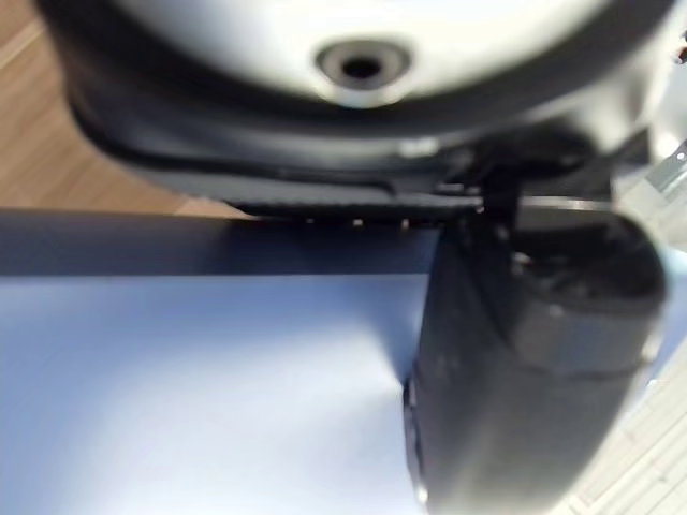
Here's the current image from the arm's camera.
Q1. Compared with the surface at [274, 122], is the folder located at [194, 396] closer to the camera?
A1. nope

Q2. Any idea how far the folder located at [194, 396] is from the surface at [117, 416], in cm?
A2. approx 1.7 centimeters

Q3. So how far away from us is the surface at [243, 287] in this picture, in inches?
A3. I'd say 2.6 inches.

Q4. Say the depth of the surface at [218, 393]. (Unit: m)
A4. The depth is 0.075 meters.

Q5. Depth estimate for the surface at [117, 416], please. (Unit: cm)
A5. It's about 7.2 centimeters away.

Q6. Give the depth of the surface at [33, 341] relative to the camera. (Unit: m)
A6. It's 0.061 meters away.

